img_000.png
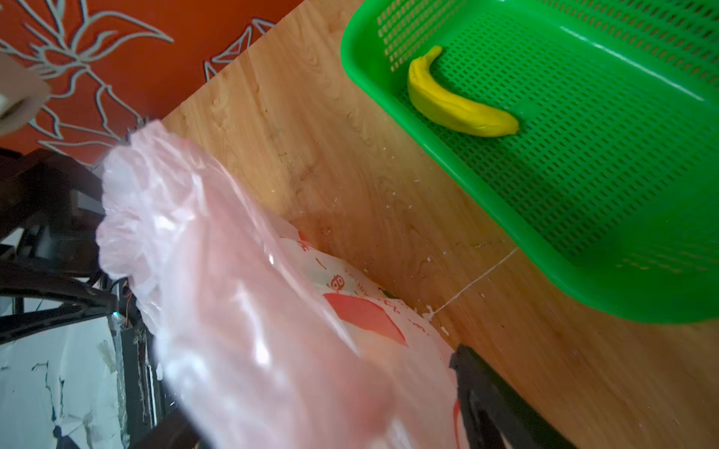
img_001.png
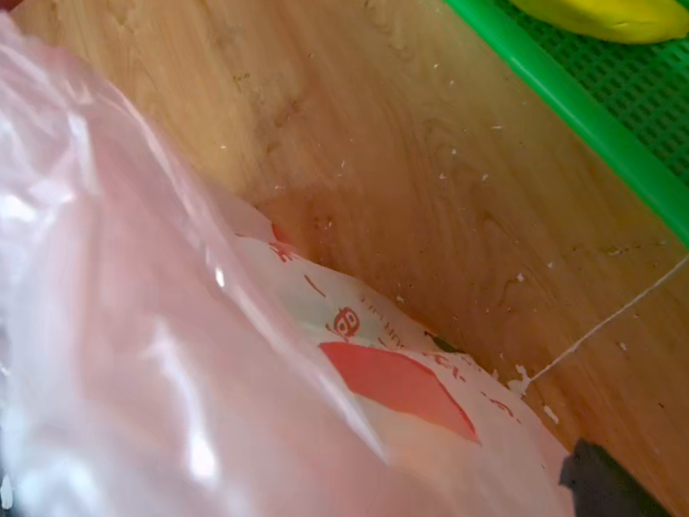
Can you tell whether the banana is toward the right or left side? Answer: Right.
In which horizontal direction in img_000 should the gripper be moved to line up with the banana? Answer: Right.
